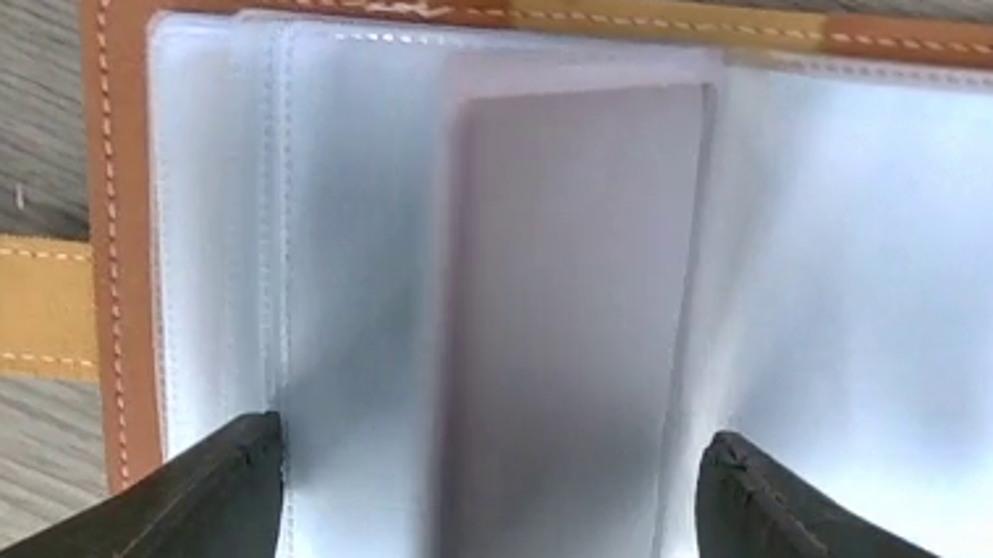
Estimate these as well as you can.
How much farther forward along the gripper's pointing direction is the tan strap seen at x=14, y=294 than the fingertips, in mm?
18 mm.
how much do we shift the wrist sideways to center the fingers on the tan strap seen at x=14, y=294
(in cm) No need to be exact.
Left: 7 cm.
